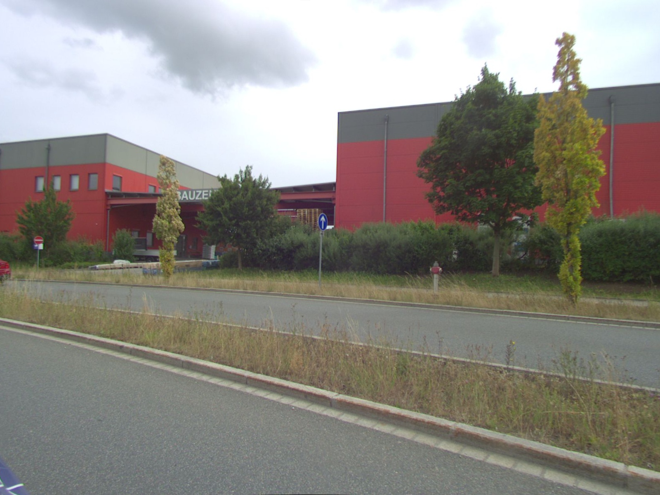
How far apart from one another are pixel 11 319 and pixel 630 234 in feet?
62.0

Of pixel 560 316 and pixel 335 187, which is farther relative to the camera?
pixel 335 187

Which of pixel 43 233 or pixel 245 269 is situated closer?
pixel 245 269

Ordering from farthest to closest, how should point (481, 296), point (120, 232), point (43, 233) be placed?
point (120, 232) > point (43, 233) > point (481, 296)

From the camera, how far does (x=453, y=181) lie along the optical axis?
1667 cm

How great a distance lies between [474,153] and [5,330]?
639 inches

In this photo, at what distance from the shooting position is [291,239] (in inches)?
918

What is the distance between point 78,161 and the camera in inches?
1478

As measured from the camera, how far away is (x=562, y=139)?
10.7 meters

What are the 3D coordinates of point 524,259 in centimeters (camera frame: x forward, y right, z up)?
(2031, 933, -54)

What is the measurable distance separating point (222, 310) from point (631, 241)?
48.3ft

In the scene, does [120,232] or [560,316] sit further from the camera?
[120,232]

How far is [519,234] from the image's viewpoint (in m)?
21.0

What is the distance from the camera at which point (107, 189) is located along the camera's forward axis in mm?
36853

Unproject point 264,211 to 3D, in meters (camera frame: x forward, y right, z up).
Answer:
(24.86, -4.02, 2.14)

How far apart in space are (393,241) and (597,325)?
12817 millimetres

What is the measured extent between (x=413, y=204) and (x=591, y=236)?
45.3 ft

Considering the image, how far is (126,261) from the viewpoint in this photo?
34.0 meters

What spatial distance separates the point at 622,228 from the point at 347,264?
39.2 feet

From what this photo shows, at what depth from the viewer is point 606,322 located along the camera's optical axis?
8.53 m

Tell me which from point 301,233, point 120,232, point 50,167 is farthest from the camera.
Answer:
point 50,167

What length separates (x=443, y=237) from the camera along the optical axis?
19684 mm

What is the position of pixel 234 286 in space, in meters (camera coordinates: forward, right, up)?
(14.74, -3.46, -1.38)
